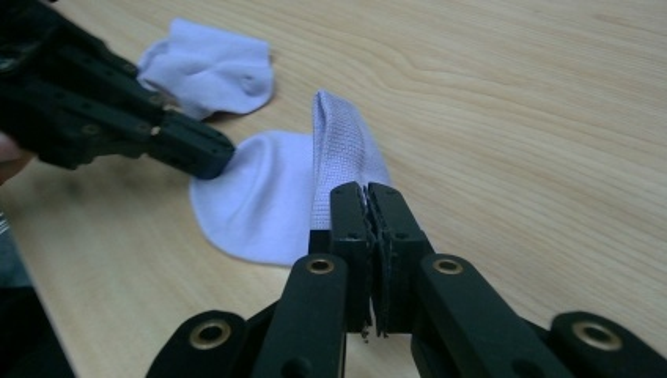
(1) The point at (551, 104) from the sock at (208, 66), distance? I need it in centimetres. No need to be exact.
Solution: It's about 23 cm.
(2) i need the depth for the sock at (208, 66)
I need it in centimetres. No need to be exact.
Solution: The camera is 25 cm from the sock at (208, 66).
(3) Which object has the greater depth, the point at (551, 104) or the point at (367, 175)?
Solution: The point at (551, 104).
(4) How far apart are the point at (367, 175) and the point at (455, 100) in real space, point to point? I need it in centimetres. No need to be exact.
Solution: roughly 11 cm
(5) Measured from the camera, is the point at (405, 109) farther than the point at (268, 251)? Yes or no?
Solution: yes
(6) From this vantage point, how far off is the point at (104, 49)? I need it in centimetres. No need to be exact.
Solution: 18 cm.
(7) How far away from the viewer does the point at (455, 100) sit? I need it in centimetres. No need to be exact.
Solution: About 21 cm from the camera.
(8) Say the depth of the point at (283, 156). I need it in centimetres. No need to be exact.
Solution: I'd estimate 20 cm.
